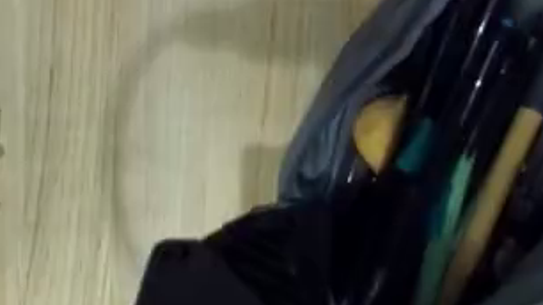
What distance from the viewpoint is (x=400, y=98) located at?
0.254 meters

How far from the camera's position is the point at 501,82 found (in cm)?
25.0

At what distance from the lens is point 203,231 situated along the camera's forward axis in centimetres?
31.2

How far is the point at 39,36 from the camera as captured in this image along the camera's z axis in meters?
0.323

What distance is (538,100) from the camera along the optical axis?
246 mm

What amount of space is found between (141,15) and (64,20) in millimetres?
38

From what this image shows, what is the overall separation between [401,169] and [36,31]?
191 mm

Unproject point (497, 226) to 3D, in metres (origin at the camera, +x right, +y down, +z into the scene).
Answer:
(0.092, 0.030, 0.255)

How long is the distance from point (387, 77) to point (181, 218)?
0.123 metres

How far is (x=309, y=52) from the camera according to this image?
0.297 metres

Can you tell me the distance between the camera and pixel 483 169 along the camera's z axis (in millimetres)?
252

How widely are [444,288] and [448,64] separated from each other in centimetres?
8.9

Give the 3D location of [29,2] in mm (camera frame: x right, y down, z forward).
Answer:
(-115, -72, 323)

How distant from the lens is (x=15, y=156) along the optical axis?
32.9 cm

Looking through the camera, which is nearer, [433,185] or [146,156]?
[433,185]

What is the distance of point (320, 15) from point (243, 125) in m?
0.062

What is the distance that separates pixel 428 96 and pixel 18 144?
0.202 meters

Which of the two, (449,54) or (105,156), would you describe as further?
(105,156)

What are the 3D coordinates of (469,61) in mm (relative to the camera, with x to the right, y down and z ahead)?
(76, -35, 244)

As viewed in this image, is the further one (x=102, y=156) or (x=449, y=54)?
(x=102, y=156)

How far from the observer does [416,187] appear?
0.246 metres
